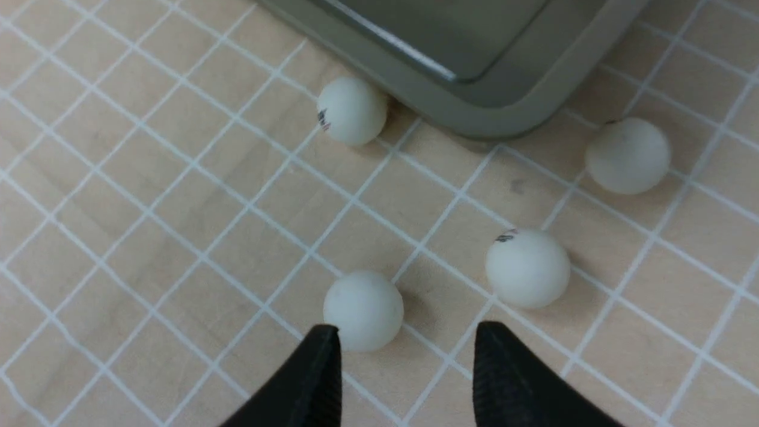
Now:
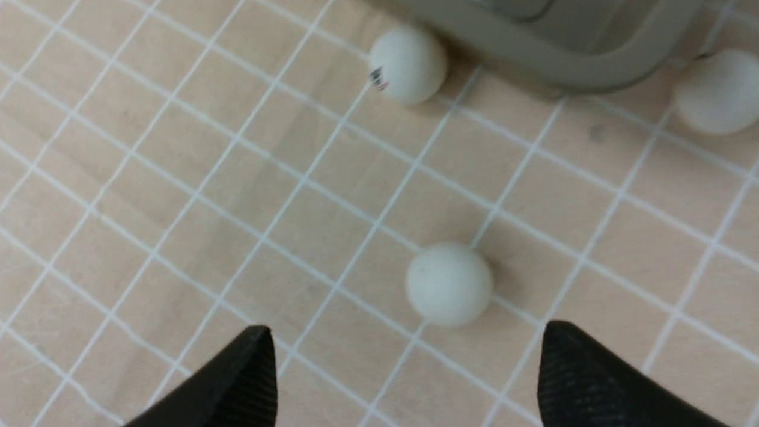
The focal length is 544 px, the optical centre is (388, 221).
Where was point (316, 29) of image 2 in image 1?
[279, 74]
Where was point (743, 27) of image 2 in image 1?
[658, 103]
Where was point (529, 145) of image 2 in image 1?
[456, 192]
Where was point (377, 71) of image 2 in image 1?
[322, 112]
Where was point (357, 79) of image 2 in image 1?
[310, 120]
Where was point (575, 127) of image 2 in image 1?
[499, 179]
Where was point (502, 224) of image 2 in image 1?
[424, 262]
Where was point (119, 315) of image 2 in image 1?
[59, 317]
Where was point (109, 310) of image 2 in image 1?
[51, 312]
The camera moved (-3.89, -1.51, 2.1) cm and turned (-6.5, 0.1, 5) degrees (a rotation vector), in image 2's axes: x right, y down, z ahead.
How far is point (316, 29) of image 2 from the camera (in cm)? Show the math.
Same point in image 1: (279, 74)
Lens distortion: small
Without the rotation = (279, 74) rotated by (6.5, -0.1, -5) degrees = (258, 16)
Disparity in x = 258 - 316 = -58 px
Pixels from centre = 258 - 388 = -130 px
Depth = (focal length × move right - pixels from centre × move ahead) / disparity = (544 × (-3.89) - (-130) × 2.1) / (-58) = (-2116.16 - (-273)) / (-58) = -1843.16 / (-58) = 31.8 cm
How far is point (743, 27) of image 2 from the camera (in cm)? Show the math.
Same point in image 1: (658, 103)
Lens distortion: small
Without the rotation = (658, 103) rotated by (6.5, -0.1, -5) degrees = (652, 12)
Disparity in x = 652 - 743 = -91 px
Pixels from centre = 652 - 388 = 264 px
Depth = (focal length × move right - pixels from centre × move ahead) / disparity = (544 × (-3.89) - 264 × 2.1) / (-91) = (-2116.16 - 554.4) / (-91) = -2670.56 / (-91) = 29.3 cm
